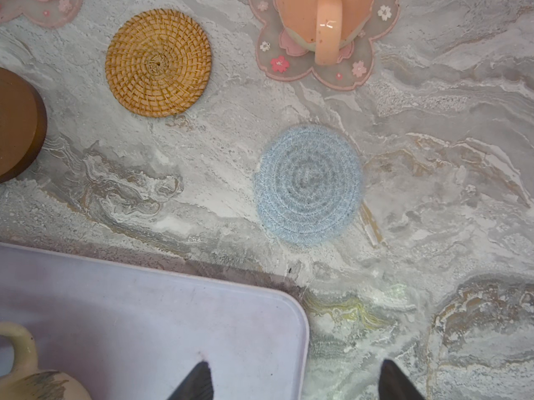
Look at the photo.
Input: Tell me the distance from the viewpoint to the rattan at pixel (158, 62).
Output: roughly 28.5 centimeters
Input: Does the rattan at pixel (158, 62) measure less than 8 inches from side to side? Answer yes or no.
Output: yes
